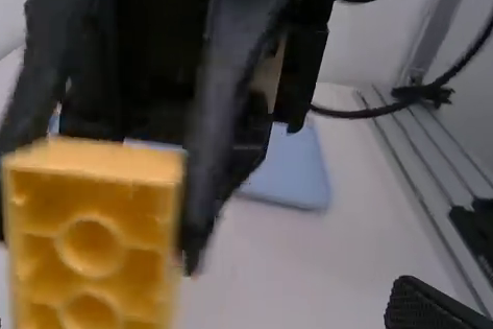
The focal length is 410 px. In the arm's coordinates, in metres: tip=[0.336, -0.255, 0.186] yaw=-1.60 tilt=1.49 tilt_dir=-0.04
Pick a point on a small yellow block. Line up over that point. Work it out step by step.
Small yellow block: at (91, 206)
Where the gripper would land: (193, 301)
Gap right in the image ≈ -0.022 m
Gap up in the image ≈ -0.006 m (as if seen from straight overhead; perspective puts the point's pixel above the landing spot)
Image right, in the arm's axes = (cos(yaw), sin(yaw)) = (cos(-1.60), sin(-1.60)) = (-0.029, -1.000)
Image up, in the arm's axes = (-sin(yaw), cos(yaw)) = (1.000, -0.029)
Move = gap right * image right + gap up * image up = -0.022 * (-0.029, -1.000) + (-0.006) * (1.000, -0.029) = (-0.005, 0.022) m
Target = tip + move = (0.336, -0.255) + (-0.005, 0.022) = (0.331, -0.233) m
Distance to move = sqrt((-0.005)^2 + 0.022^2) = 0.023 m
Already lined up (within 0.02 m)? 0.023 >= 0.02, so no
